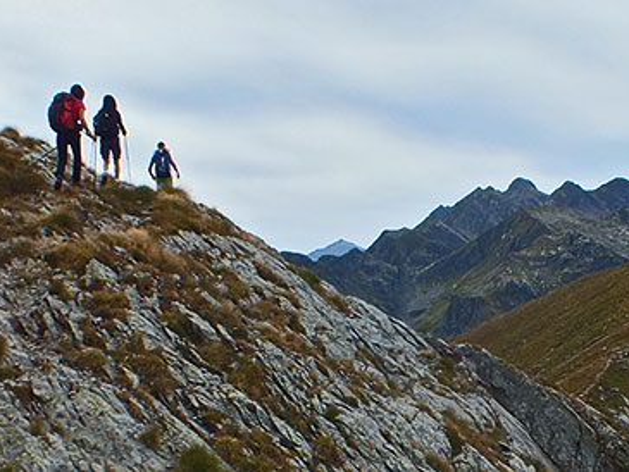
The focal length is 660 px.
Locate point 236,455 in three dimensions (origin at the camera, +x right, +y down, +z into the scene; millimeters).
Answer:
(-1775, 5359, 16613)

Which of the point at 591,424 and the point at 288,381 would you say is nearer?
the point at 288,381

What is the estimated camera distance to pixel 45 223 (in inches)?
920

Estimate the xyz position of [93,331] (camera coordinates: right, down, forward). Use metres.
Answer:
(-5.66, 2.54, 18.78)

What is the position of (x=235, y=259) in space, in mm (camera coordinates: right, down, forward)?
(-2975, 939, 27228)

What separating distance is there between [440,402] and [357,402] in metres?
5.18

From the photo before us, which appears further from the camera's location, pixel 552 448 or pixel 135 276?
pixel 552 448

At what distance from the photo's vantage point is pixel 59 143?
26.3 meters

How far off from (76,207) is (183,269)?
16.4 ft

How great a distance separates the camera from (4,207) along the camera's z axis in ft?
78.6

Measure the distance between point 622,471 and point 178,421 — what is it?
2540cm

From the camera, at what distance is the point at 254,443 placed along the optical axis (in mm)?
17505

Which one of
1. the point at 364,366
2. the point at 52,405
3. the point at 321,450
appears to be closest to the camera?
the point at 52,405

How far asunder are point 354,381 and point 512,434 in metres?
8.74

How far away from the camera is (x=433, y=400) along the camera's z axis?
2573 cm

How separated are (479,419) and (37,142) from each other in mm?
22361

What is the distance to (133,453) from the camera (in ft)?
51.1

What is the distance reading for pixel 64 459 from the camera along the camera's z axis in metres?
14.8

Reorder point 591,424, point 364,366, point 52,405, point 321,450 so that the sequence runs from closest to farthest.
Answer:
point 52,405 → point 321,450 → point 364,366 → point 591,424

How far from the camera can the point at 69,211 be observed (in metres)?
24.8

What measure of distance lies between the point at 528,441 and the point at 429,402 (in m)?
6.07

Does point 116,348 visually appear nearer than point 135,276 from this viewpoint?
Yes

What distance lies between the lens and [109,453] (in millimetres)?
15318
